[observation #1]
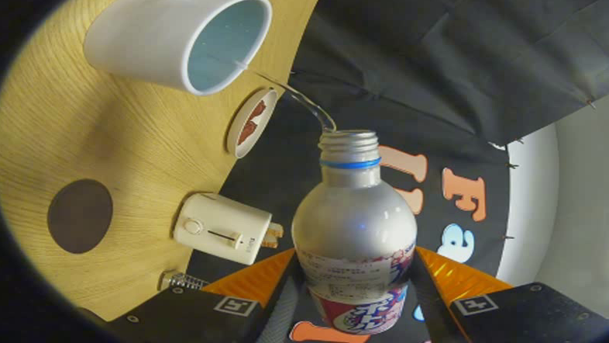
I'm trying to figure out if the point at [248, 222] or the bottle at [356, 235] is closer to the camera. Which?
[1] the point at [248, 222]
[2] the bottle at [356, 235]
[2]

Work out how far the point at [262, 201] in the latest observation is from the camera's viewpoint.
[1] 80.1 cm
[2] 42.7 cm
[1]

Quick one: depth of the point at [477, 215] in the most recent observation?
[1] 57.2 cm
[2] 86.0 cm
[2]

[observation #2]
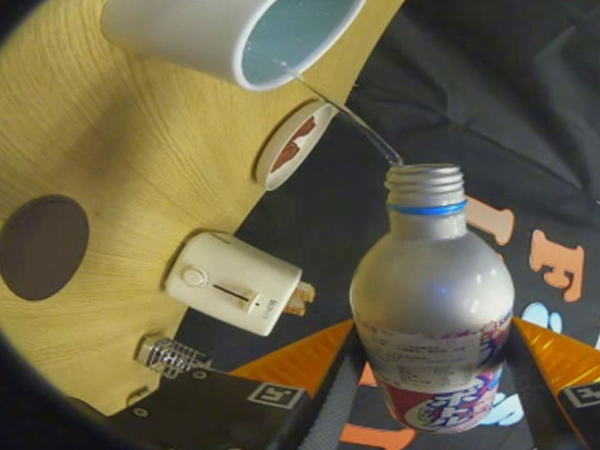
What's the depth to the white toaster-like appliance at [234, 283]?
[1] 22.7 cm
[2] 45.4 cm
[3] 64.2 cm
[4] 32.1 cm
[2]

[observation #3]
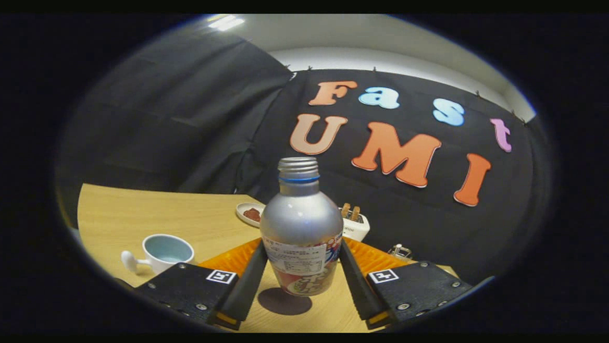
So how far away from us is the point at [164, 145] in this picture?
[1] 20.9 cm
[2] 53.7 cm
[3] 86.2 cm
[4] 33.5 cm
[2]

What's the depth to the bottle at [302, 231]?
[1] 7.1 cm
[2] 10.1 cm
[2]

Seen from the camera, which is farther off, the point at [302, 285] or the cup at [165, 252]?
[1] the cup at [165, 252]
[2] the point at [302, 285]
[1]

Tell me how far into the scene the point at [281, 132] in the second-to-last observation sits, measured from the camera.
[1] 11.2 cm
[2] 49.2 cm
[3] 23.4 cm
[2]

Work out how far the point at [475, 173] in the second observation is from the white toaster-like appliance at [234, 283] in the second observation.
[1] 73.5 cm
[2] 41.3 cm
[1]

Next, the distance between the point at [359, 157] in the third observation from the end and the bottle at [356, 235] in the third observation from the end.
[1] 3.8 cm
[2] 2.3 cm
[1]

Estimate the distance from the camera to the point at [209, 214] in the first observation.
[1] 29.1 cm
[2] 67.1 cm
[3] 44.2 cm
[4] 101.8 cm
[3]

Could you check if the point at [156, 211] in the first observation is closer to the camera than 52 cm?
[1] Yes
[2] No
[1]

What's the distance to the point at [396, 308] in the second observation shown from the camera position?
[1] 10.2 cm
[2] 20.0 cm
[1]

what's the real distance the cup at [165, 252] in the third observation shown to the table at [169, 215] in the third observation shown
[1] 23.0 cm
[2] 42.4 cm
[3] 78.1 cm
[1]

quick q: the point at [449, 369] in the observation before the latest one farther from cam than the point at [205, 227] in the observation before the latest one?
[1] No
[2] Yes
[1]

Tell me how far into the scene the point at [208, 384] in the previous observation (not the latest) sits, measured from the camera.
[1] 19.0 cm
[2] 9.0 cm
[2]

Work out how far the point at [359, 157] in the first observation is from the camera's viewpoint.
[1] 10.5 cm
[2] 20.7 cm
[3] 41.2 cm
[1]

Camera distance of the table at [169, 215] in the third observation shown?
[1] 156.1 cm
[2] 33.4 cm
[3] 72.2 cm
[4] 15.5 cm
[2]

